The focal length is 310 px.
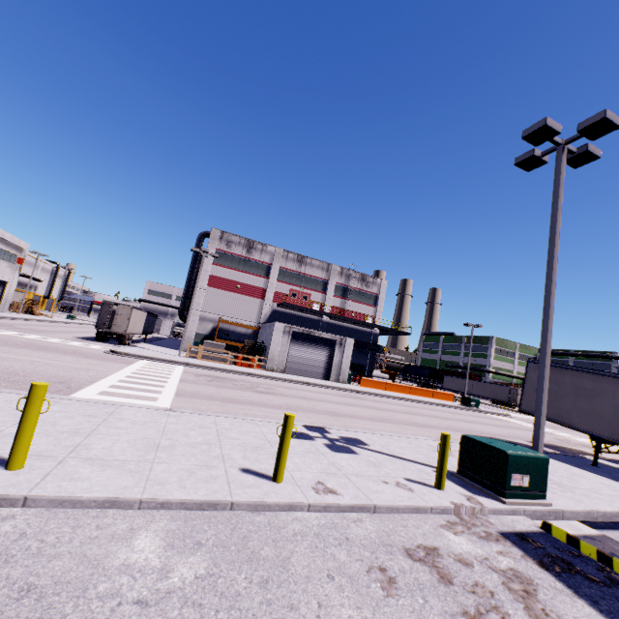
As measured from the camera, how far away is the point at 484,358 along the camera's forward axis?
75.6 metres

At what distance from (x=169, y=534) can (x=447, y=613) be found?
332 cm

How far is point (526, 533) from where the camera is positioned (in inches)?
228

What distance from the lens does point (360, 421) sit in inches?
575

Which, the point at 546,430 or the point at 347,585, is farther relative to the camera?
the point at 546,430

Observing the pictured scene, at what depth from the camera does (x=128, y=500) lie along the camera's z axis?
418cm

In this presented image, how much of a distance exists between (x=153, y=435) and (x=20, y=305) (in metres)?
62.5

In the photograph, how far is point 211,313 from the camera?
120ft

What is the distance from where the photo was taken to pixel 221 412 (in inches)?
437

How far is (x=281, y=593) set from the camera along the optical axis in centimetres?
325

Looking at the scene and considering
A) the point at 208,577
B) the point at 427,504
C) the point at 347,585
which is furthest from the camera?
the point at 427,504

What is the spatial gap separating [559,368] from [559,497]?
30.8 feet

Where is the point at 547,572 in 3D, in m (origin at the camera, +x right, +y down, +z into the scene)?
(3.56, 3.92, 4.62)

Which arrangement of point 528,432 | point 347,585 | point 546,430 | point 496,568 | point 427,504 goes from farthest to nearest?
point 546,430
point 528,432
point 427,504
point 496,568
point 347,585

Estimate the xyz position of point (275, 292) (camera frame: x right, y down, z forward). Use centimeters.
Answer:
(-436, -215, 3934)

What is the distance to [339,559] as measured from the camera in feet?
13.1

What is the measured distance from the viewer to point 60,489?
13.4 ft

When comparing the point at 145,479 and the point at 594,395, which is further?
the point at 594,395

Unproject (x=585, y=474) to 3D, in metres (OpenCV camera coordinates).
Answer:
(9.99, 5.97, 11.20)

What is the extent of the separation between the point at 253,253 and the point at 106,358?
2248 cm

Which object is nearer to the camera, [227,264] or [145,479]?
[145,479]

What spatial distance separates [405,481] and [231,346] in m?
32.4

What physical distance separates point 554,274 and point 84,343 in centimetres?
3066
